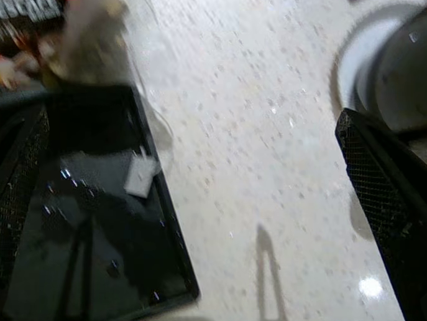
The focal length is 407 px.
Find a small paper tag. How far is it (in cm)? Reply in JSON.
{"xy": [139, 175], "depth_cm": 22.4}
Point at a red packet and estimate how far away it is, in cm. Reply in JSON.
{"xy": [11, 5], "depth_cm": 19.2}
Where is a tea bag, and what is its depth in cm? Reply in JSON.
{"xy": [90, 45], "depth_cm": 15.8}
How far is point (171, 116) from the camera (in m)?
0.247
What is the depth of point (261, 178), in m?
0.248
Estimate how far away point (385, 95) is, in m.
0.214
